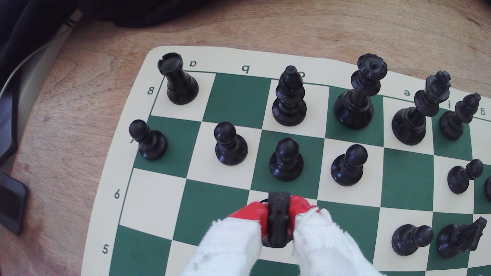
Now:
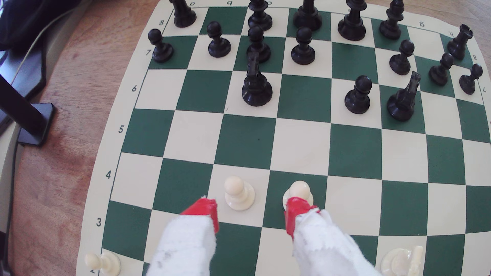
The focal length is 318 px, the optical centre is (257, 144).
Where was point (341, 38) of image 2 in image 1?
[395, 141]
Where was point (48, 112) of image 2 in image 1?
[21, 193]
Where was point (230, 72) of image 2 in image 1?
[246, 192]
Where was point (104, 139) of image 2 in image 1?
[87, 256]
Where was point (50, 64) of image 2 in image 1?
[22, 119]
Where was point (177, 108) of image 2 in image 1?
[175, 238]
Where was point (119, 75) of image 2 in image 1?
[97, 167]
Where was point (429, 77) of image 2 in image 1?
[484, 192]
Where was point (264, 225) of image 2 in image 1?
out of view
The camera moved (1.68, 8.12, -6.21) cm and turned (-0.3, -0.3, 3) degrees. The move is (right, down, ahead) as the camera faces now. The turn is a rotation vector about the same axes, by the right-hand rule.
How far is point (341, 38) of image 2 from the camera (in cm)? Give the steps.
Match in image 1: (395, 141)
Lens distortion: too large to triangulate
Estimated depth ~ 24.2 cm
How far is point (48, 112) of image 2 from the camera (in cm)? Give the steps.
Match in image 1: (21, 193)
Lens distortion: too large to triangulate
Estimated depth ~ 23.9 cm
